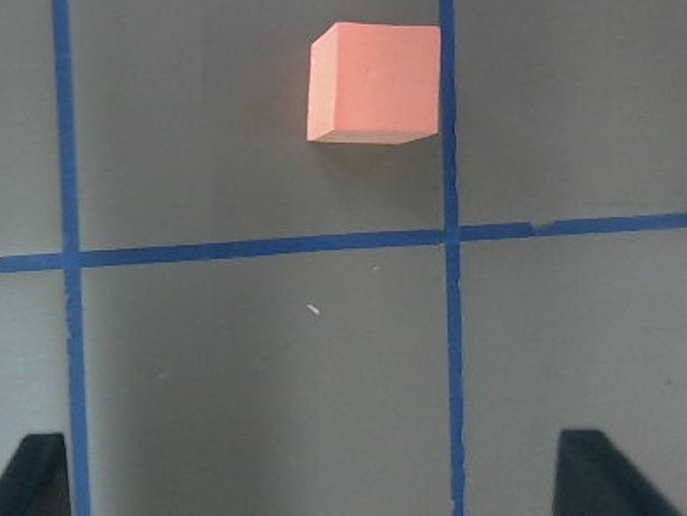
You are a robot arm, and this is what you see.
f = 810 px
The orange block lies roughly 32 cm from the fingertips.
